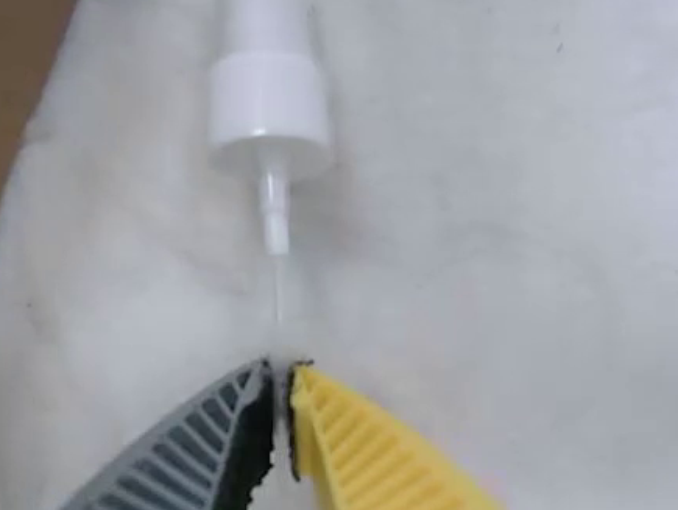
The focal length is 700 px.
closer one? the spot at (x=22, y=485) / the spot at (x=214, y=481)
The spot at (x=214, y=481)
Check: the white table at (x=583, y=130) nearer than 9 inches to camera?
Yep
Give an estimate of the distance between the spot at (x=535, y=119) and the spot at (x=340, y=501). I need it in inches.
3.5 inches
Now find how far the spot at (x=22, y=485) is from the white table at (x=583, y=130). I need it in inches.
5.9 inches
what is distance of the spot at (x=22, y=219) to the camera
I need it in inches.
6.5 inches
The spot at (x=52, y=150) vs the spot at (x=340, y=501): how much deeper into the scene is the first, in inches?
2.6 inches
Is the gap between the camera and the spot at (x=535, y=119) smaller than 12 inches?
Yep
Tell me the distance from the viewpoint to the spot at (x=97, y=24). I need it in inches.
6.3 inches
